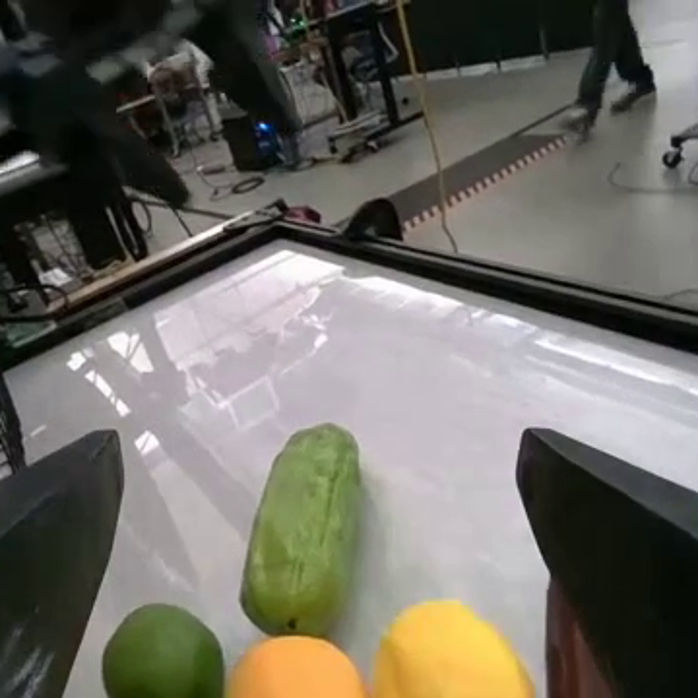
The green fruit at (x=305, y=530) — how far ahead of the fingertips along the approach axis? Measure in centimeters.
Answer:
12.4 centimeters
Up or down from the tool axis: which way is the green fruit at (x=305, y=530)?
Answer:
Down
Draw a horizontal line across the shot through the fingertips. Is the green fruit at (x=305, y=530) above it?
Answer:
No
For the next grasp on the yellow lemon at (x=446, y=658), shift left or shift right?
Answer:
Right
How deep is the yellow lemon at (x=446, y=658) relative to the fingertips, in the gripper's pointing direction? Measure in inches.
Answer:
2.1 inches
